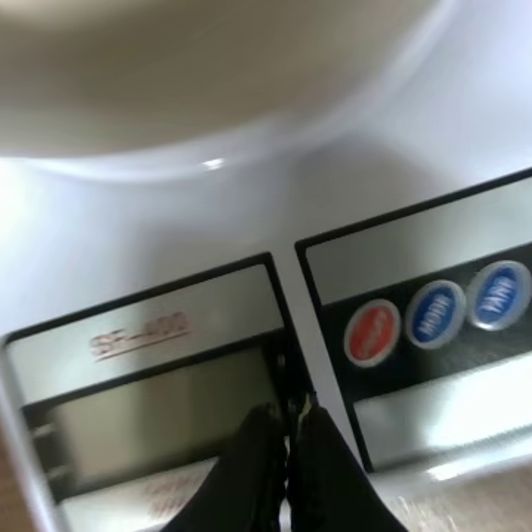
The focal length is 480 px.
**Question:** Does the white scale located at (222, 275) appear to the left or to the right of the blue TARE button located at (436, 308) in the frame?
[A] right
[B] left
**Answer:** [B] left

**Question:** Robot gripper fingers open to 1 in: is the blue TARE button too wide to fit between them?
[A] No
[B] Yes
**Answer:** [A] No

